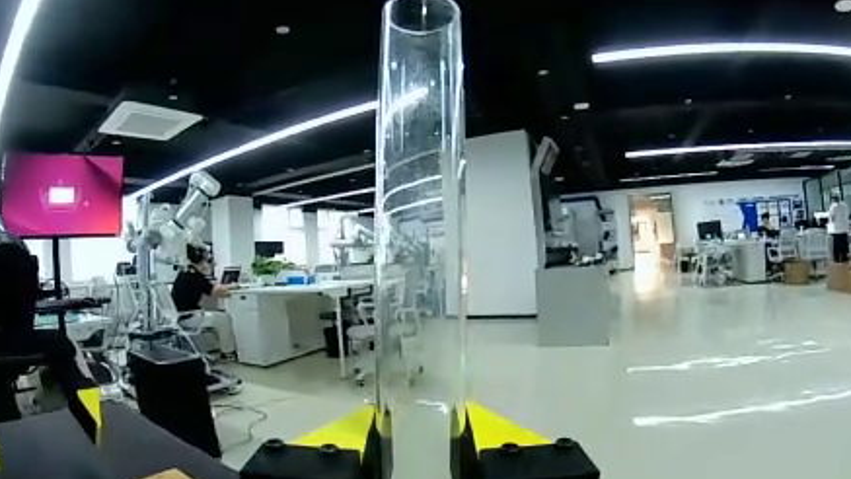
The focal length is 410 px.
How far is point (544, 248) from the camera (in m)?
4.982
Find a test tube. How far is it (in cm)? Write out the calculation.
Location: (421, 135)
Edges: (376, 325), (464, 325)
Size in pixels = 464 - 376 = 88 px
Physical size ≈ 2.2 cm
Depth = focal length * physical size / size in pixels = 410 * 2.2 / 88 = 10.3 cm
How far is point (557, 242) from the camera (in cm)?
507.0
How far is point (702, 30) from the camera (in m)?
2.477
